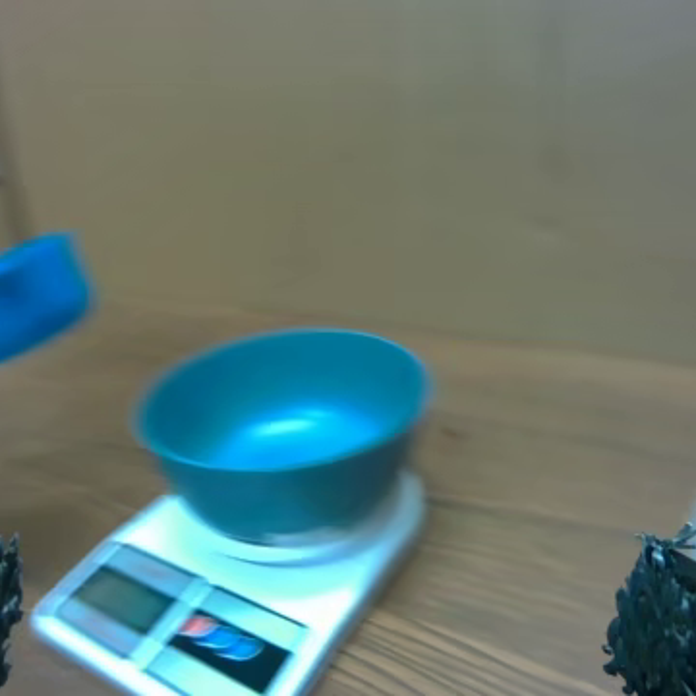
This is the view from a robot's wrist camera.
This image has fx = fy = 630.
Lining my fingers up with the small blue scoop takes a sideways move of 16.6 centimetres left.
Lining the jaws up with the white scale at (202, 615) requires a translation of 6.5 centimetres left and 18.6 centimetres down.
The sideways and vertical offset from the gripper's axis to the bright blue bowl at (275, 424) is 3.8 centimetres left and 15.9 centimetres down.
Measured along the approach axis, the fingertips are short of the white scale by 16.0 centimetres.
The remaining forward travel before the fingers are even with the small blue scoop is 22.5 centimetres.
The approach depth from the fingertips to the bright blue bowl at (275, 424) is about 30.1 centimetres.
